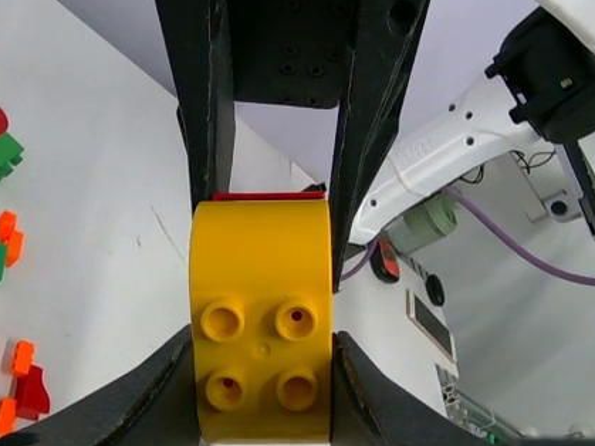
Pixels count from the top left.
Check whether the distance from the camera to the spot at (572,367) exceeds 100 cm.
yes
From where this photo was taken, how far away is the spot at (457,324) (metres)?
1.376 m
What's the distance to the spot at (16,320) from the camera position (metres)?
0.396 m
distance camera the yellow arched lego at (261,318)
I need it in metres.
0.121 m
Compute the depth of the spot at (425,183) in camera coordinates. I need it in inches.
19.2 in
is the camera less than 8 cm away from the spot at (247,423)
no
